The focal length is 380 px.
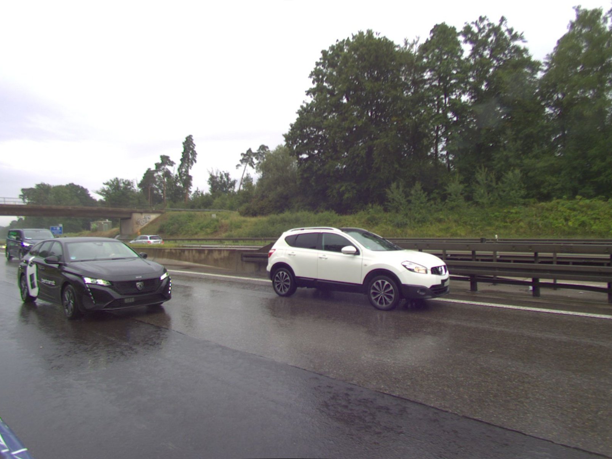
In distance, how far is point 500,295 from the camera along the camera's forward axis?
29.4 ft

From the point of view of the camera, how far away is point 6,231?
2409cm

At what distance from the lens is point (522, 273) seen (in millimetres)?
8692

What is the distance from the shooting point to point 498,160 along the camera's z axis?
137 feet

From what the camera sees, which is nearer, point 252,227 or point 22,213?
point 252,227

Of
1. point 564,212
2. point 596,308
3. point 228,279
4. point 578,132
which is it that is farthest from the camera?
point 578,132

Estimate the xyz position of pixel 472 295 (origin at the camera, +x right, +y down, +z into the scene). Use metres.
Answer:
(4.03, 1.56, 9.43)

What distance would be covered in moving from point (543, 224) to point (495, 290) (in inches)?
1018

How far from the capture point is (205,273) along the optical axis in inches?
556

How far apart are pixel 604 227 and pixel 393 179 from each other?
82.7 ft

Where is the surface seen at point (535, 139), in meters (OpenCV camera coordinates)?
(28.09, -10.76, 47.99)

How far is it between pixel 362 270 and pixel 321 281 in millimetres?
1149

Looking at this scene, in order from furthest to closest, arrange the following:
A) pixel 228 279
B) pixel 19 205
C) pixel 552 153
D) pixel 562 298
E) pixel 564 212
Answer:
pixel 19 205, pixel 552 153, pixel 564 212, pixel 228 279, pixel 562 298

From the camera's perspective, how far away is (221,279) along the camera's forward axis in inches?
609

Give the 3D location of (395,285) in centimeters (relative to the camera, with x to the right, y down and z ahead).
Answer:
(176, 107, 762)

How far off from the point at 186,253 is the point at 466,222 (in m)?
27.2

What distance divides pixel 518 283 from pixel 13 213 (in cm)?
7262

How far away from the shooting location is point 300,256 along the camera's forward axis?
862cm

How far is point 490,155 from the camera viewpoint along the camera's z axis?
46067mm

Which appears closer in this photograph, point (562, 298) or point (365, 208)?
point (562, 298)

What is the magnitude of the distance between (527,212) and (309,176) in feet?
94.3

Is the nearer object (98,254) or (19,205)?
(98,254)

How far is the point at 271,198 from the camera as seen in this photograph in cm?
6284
